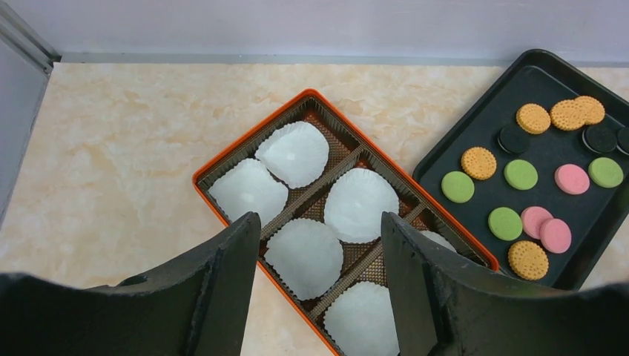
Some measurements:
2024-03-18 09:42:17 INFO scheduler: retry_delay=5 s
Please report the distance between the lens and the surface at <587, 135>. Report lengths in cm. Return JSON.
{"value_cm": 46.9}
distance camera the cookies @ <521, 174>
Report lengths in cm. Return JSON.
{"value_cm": 44.8}
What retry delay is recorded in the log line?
5 s
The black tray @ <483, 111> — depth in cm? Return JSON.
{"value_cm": 49.0}
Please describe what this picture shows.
Two dark gripper fingers reach over a divided box holding white paper liners, beside a dark tray of round cookie-like items in several colours.
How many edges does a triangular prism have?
Nine edges
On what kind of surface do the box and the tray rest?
A beige, marble-patterned surface
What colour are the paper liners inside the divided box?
The paper liners are white.
